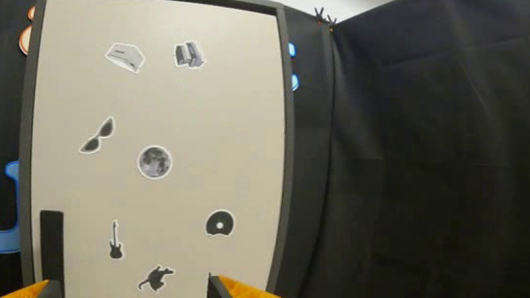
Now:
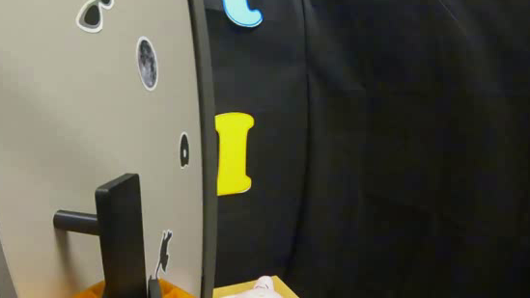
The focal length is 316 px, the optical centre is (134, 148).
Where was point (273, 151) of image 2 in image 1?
hidden
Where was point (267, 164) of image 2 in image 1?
hidden
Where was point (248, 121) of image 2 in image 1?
hidden
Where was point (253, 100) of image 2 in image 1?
hidden
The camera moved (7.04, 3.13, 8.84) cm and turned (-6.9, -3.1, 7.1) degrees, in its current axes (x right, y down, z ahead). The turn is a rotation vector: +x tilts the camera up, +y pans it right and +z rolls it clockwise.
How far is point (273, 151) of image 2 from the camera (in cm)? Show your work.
Same point in image 1: hidden, so can't triangulate
Depth ≈ 111.2 cm
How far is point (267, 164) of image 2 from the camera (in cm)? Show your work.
Same point in image 1: hidden, so can't triangulate
Depth ≈ 111.9 cm
